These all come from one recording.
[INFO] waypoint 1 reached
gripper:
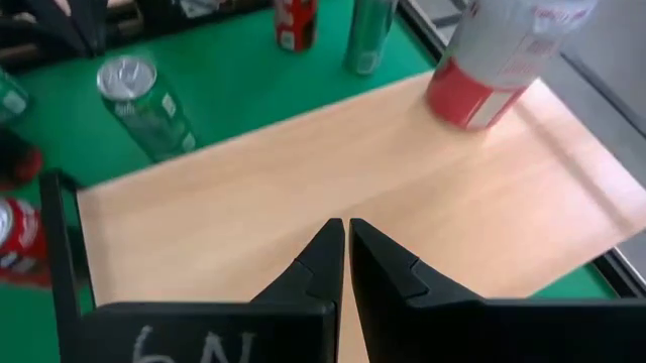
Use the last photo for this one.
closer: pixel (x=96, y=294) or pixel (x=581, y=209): Pixel (x=96, y=294).
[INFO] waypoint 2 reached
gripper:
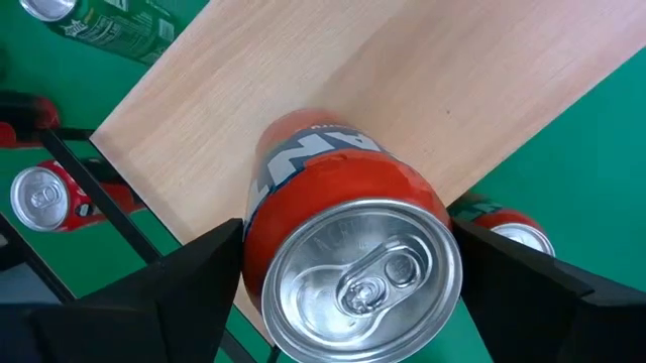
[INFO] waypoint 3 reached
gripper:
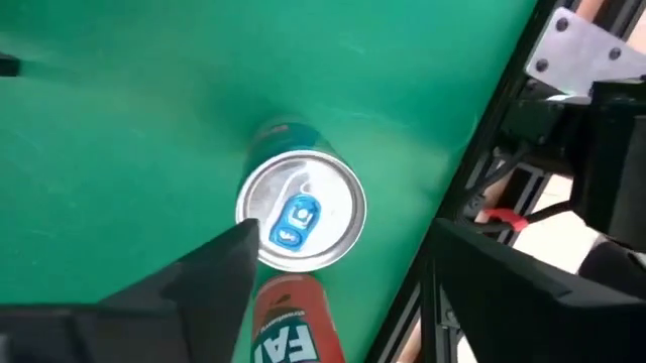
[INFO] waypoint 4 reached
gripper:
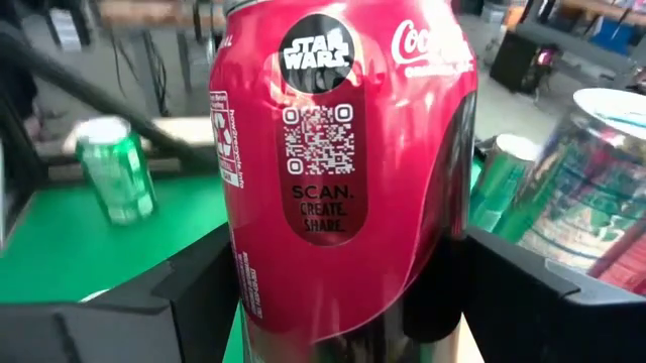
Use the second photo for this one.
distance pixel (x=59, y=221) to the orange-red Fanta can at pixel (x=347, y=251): 29.7 centimeters.
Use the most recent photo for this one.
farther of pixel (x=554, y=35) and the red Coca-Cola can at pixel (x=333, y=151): Pixel (x=554, y=35).
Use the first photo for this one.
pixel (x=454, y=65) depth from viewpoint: 23.5 centimeters.
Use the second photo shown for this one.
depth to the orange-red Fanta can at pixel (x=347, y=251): 8.3 centimeters.
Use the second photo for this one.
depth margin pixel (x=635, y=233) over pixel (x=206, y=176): 9.6 centimeters.
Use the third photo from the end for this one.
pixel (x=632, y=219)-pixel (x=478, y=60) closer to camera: Pixel (x=478, y=60).
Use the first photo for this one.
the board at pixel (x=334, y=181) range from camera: 25.7 centimeters.
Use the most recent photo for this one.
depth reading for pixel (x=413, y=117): 6.2 centimeters.
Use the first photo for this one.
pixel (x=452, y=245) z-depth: 24.0 centimeters.
